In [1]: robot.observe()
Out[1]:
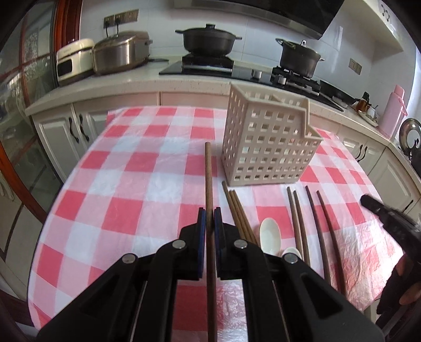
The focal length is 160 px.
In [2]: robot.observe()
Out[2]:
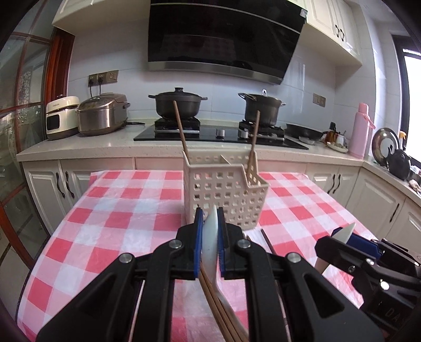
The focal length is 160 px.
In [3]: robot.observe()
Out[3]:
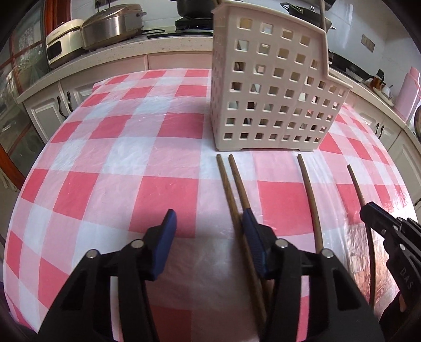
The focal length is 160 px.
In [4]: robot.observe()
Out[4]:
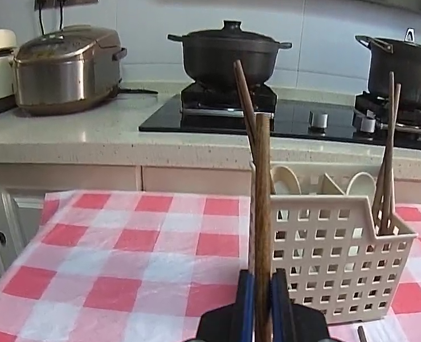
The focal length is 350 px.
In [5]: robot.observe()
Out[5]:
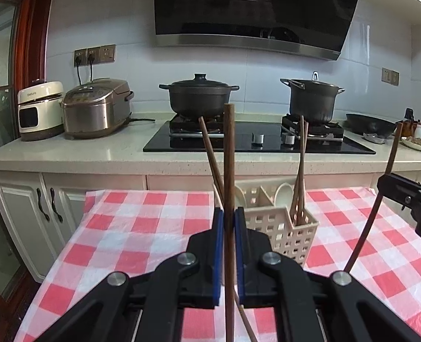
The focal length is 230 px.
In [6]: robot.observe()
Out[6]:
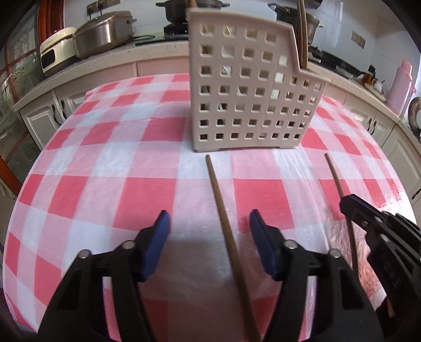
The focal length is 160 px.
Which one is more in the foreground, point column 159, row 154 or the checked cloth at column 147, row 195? the checked cloth at column 147, row 195
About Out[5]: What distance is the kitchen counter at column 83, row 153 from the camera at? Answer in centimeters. 62.8 centimeters
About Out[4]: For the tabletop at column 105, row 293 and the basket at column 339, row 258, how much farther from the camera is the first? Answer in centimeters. 8.5 centimeters
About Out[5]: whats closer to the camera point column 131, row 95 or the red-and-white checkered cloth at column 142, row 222 the red-and-white checkered cloth at column 142, row 222
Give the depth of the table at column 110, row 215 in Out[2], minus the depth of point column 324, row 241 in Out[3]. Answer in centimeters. 19.6 centimeters
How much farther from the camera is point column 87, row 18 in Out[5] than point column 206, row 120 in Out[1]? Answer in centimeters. 46.0 centimeters
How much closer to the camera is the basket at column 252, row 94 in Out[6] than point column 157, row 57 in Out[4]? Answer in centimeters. 97.9 centimeters
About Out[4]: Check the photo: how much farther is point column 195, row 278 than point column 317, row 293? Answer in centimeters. 10.2 centimeters
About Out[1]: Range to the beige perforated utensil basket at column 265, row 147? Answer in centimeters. 21.0 centimeters
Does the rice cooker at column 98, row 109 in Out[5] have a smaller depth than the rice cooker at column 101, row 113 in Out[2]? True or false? false
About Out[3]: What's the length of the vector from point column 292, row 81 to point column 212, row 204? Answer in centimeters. 12.9 centimeters
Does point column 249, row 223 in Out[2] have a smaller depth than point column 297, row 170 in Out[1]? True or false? false
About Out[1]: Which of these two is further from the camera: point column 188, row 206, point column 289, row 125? point column 188, row 206
